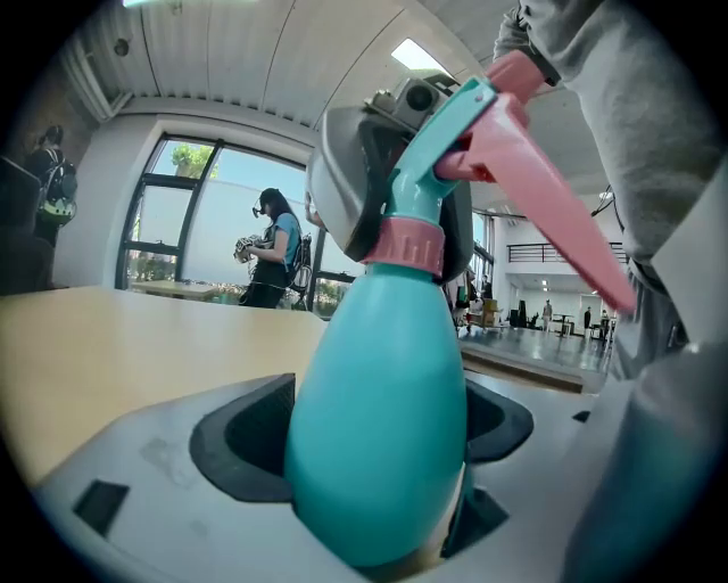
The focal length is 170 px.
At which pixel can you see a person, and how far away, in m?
[273, 246], 1.057 m

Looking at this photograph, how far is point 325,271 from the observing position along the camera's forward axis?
2391mm

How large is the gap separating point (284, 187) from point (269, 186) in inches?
8.30

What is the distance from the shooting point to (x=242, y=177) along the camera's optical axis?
1.649 metres

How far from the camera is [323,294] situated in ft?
7.921

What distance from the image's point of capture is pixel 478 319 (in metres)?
3.704

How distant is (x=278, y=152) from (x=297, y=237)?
5.483 feet

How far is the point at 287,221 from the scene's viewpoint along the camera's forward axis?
1.077m

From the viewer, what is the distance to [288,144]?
5.296ft

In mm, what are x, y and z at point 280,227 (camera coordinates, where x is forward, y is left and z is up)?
(1047, 585, 430)

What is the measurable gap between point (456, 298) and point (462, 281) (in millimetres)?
374

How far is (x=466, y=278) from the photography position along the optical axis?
348.4 cm

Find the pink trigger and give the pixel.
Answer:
[547, 193]

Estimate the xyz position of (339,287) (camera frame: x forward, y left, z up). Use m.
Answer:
(2.534, 0.418, 0.055)

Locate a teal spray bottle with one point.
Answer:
(381, 421)

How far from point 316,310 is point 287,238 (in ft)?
4.883

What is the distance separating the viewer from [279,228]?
3.430ft
